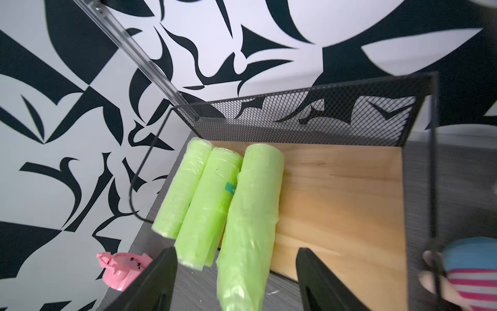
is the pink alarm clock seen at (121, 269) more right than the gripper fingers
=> no
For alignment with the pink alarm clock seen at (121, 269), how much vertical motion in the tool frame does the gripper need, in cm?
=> Looks like 27.1 cm down.
